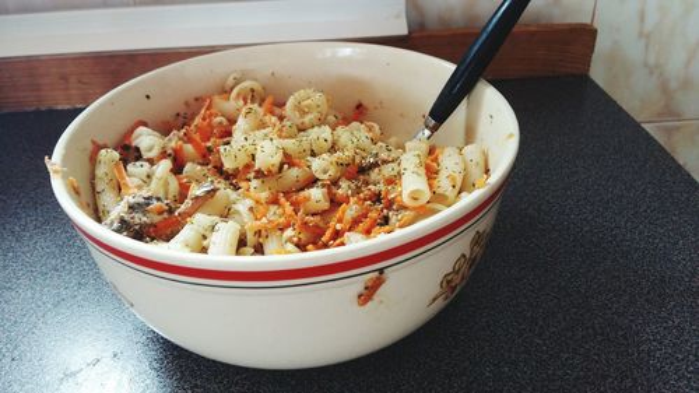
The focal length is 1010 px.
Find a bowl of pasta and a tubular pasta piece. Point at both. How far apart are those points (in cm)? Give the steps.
Bowl of pasta: at (285, 197), depth ≈ 57.0 cm
Tubular pasta piece: at (106, 182), depth ≈ 57.4 cm
Gap in the image plane ≈ 10.2 cm
Depth gap = 57.4 - 57.0 = 0.4 cm
Total distance = sqrt(gap in the image plane^2 + depth gap^2) = sqrt(10.2^2 + 0.4^2) = 10.2 cm
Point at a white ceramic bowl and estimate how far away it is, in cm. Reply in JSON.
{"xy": [304, 281], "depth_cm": 45.8}
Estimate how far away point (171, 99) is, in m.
0.65
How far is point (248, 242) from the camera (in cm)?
53.3
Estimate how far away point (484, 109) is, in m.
0.59
